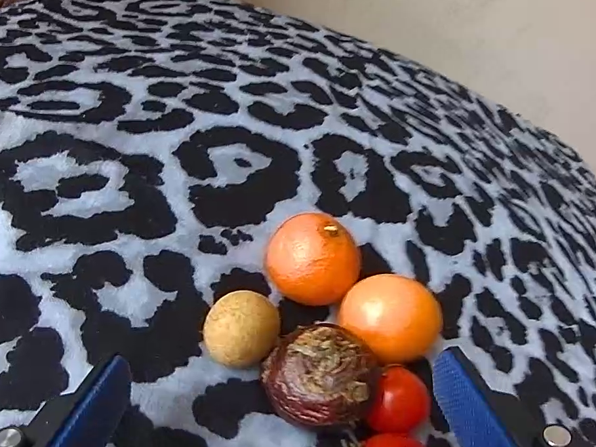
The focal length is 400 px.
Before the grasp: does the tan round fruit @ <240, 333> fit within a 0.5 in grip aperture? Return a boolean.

false

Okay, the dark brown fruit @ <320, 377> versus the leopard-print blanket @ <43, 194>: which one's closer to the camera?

the dark brown fruit

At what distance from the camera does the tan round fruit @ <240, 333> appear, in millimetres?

133 mm

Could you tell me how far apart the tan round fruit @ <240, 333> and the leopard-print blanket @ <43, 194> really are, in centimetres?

11.5 cm

